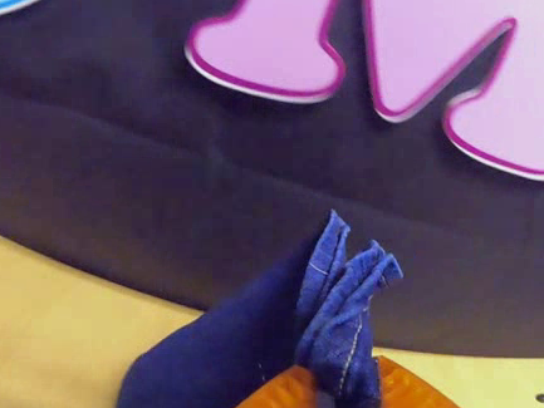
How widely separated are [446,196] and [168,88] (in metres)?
0.26

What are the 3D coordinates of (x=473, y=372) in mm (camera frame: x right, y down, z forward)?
(273, 284, 479)

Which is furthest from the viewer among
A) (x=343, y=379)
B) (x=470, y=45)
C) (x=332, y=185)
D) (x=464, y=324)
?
(x=464, y=324)

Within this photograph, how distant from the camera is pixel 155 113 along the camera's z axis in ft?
1.03

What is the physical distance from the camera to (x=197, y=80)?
294mm

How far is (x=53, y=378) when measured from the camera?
342 millimetres

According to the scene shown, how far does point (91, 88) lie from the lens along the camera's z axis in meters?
0.30

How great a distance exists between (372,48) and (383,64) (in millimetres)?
17

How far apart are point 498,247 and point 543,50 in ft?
0.74

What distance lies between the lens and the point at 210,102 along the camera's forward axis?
0.996 feet

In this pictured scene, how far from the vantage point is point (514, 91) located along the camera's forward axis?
274 millimetres

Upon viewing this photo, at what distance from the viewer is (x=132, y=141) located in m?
0.33

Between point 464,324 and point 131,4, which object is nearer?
point 131,4

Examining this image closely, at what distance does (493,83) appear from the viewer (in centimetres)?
27.3

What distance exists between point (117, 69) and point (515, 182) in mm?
365

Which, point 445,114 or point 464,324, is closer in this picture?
point 445,114

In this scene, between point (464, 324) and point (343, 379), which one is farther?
point (464, 324)

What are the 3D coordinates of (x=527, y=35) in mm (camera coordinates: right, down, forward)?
(203, -157, 252)

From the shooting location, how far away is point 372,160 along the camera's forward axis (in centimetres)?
31.9

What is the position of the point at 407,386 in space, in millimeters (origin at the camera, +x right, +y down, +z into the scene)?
(41, 68, 113)

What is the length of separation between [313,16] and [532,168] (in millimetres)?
244

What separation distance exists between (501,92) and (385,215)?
16.0 centimetres

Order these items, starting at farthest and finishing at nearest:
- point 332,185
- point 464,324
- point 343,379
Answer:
1. point 464,324
2. point 332,185
3. point 343,379
